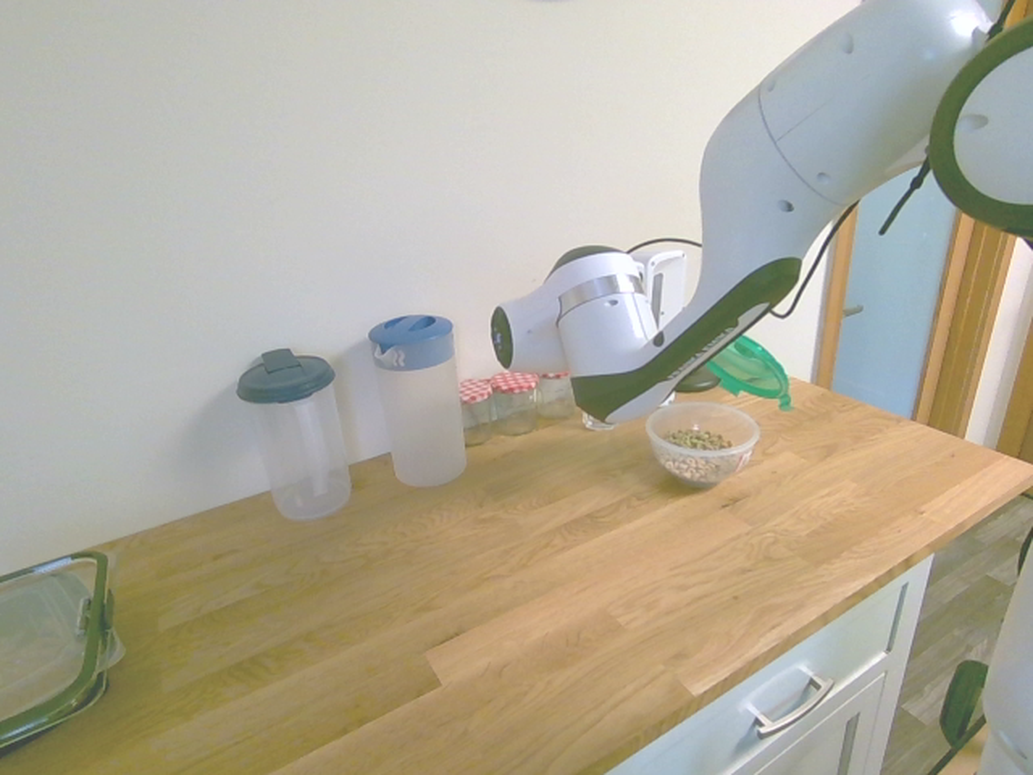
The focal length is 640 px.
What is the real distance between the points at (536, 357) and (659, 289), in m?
0.20
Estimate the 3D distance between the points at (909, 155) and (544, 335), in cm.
35.8
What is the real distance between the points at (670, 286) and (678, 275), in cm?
1.8
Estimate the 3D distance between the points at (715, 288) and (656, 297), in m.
0.28
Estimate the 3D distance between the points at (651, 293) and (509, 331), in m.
0.21
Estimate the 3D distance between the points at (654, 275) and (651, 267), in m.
0.02
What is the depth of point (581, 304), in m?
0.62
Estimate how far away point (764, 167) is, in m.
0.44
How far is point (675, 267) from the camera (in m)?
0.78
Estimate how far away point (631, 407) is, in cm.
60.7
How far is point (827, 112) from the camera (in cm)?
40.1
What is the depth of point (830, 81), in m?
0.40
